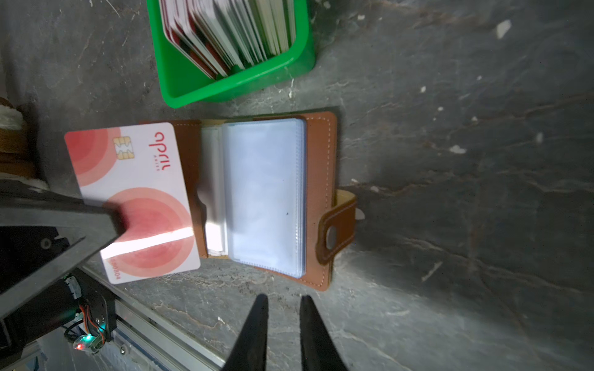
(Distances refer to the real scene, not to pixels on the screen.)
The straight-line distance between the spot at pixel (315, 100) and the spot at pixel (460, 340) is 14.5 cm.
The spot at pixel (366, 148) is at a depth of 11.7 cm.
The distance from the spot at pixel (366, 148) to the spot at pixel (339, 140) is 1.6 cm.
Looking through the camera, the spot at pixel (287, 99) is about 13.6 cm away.
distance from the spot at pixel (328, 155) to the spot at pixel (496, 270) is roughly 9.5 cm
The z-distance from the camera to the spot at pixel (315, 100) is 12.7 cm.
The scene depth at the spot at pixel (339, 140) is 12.4 cm.
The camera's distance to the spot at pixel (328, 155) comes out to 12.0 cm.
